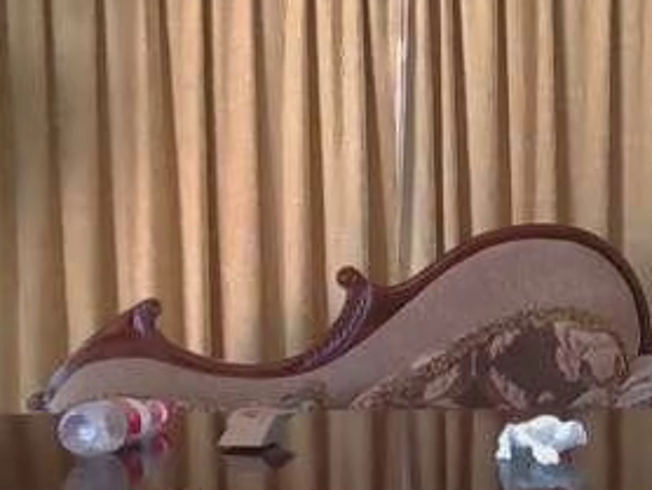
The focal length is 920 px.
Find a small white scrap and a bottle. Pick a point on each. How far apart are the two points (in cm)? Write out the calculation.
Small white scrap: at (542, 434), depth ≈ 106.8 cm
Bottle: at (116, 423), depth ≈ 109.0 cm
Difference across the image ≈ 50.3 cm
Depth difference = 109.0 − 106.8 = 2.2 cm
Total distance = √(difference across the image² + depth difference²) = √(50.3² + 2.2²) = 50.3 cm
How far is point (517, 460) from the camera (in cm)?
104.6
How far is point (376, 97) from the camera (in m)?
3.02
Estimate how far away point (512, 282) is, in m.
2.46
